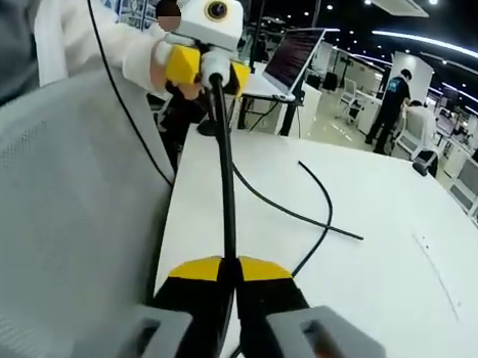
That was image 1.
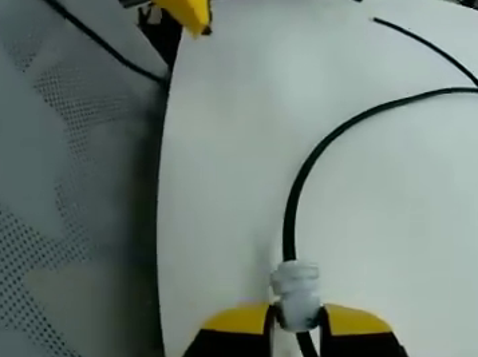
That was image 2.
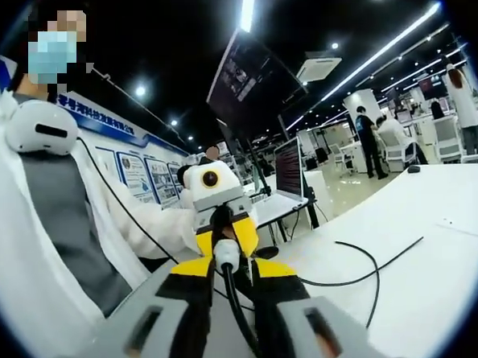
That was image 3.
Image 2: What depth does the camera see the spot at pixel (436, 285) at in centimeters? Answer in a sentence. The camera's distance to the spot at pixel (436, 285) comes out to 14.6 cm.
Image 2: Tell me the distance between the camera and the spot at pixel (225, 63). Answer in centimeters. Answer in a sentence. From where the picture was taken, the spot at pixel (225, 63) is about 29.3 cm away.
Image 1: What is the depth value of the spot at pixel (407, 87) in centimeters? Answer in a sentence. From where the picture was taken, the spot at pixel (407, 87) is about 231.4 cm away.
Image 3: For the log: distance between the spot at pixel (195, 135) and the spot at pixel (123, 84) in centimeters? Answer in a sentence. The actual distance between the spot at pixel (195, 135) and the spot at pixel (123, 84) is close to 289.6 cm.
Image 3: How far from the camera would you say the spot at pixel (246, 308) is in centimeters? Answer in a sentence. The z-distance from the camera to the spot at pixel (246, 308) is 33.0 cm.
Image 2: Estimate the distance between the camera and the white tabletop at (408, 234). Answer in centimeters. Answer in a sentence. In camera coordinates, the white tabletop at (408, 234) has a depth of 16.9 cm.
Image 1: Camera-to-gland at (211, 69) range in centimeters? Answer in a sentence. Looking through the camera, the gland at (211, 69) is about 12.4 cm away.
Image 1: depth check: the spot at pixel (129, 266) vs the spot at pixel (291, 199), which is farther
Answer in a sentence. Comparing the spot at pixel (129, 266) with the spot at pixel (291, 199), the object at greater depth is the spot at pixel (291, 199).
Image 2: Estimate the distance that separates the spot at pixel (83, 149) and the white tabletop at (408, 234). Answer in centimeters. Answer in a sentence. The actual distance between the spot at pixel (83, 149) and the white tabletop at (408, 234) is close to 24.9 cm.
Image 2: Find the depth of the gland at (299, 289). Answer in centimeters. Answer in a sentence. The gland at (299, 289) is at a depth of 11.2 cm.
